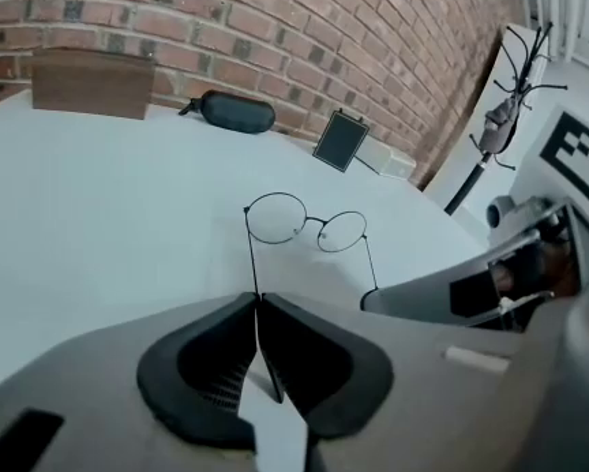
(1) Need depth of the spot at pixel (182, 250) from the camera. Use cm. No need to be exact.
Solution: 15 centimetres
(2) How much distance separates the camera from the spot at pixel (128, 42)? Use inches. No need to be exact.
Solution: 8 inches
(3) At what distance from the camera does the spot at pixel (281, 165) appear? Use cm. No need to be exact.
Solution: 35 centimetres
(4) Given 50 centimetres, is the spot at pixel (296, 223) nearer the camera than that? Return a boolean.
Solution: true
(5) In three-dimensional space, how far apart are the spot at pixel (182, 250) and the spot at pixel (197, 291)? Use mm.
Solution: 37 millimetres
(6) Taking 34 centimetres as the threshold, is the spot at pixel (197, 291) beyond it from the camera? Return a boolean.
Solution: false
